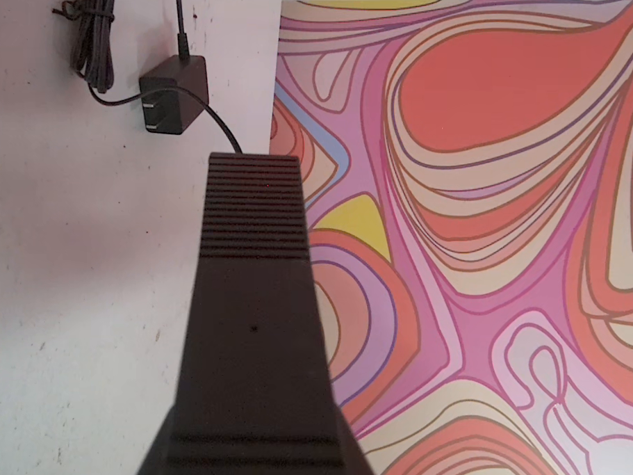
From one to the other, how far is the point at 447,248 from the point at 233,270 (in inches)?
24.67

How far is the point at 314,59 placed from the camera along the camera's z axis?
68.9 cm

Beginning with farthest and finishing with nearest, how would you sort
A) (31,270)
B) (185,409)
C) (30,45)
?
(31,270) > (30,45) > (185,409)

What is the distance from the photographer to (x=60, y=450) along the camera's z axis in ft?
0.793

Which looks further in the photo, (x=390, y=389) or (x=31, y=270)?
(x=390, y=389)

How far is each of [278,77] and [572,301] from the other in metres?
0.489

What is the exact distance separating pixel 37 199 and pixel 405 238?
556 mm

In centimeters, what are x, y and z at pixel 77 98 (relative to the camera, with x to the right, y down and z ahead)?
(-11.8, -6.4, 20.9)

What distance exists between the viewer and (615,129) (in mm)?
653

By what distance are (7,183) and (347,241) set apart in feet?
1.816

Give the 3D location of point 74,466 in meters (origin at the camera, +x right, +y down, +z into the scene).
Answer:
(-0.133, 0.115, 0.257)

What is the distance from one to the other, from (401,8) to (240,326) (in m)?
0.691

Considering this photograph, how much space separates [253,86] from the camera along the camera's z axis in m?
0.523

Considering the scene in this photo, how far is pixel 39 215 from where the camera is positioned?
19.5cm

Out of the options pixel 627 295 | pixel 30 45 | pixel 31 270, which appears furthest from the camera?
pixel 627 295

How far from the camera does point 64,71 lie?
19.6cm

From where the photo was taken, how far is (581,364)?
0.677m

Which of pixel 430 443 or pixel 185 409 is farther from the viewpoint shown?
pixel 430 443

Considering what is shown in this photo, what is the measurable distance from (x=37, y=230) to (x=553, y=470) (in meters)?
0.703

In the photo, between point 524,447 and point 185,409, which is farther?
point 524,447

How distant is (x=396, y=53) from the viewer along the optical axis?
676 millimetres

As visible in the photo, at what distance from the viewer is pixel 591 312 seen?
0.671 meters

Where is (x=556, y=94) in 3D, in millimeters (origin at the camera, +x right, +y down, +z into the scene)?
(315, -184, 657)
